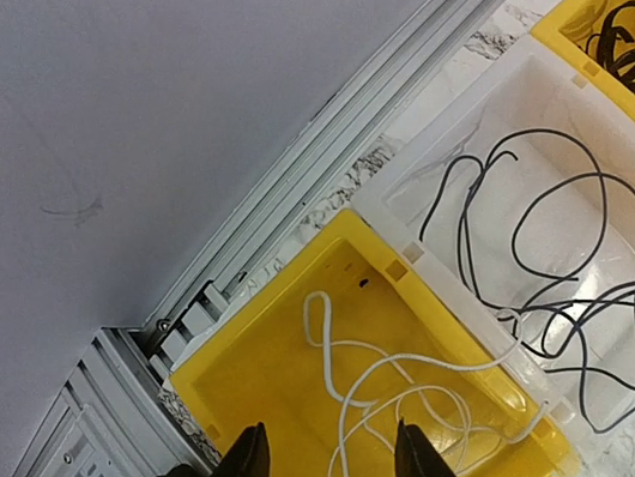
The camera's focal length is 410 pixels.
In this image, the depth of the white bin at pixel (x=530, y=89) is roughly 6.7 in.
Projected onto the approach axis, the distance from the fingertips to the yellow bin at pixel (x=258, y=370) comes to 3.7 in.
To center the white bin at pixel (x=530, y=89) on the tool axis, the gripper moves 3.8 in to the right and 3.1 in up.
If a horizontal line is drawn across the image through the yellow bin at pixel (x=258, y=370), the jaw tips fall below it.
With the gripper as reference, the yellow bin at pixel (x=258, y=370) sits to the left.
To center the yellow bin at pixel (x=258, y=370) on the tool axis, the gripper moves 1.5 in to the left and 2.5 in down.
